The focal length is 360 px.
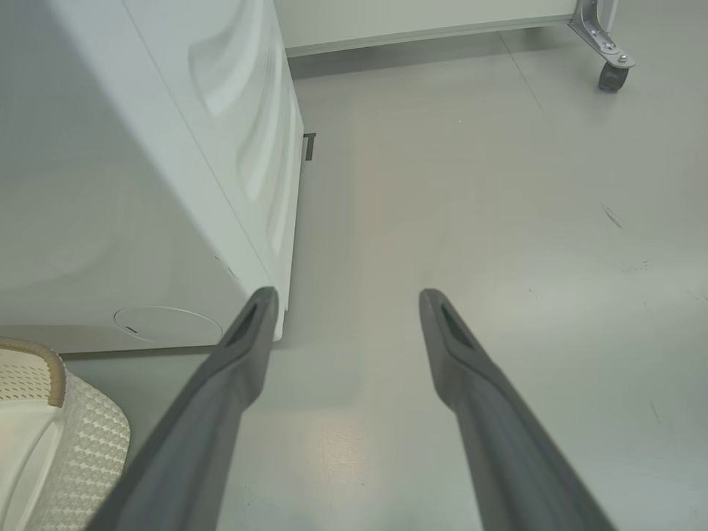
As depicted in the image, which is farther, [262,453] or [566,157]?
[566,157]

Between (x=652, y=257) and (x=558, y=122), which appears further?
(x=558, y=122)

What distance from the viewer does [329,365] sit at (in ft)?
1.461

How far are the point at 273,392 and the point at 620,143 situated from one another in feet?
2.248

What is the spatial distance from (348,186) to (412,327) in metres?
0.286

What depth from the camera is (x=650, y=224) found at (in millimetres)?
532

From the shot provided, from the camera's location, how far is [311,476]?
36.9cm

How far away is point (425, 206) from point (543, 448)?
0.549 meters

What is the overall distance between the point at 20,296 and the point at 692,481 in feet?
2.223

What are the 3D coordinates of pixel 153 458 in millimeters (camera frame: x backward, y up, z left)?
(-57, -33, 34)

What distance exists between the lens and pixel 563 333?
17.55 inches

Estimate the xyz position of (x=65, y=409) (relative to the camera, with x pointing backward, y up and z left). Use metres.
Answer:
(-0.294, -0.127, 0.256)

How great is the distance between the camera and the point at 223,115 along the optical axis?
33.8cm

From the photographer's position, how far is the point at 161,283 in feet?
1.053

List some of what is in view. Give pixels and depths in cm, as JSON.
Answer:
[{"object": "basket", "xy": [84, 434], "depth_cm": 31.5}]

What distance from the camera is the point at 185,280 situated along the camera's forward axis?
1.051 feet

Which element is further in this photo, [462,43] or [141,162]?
[462,43]

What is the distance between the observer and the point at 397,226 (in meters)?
0.572
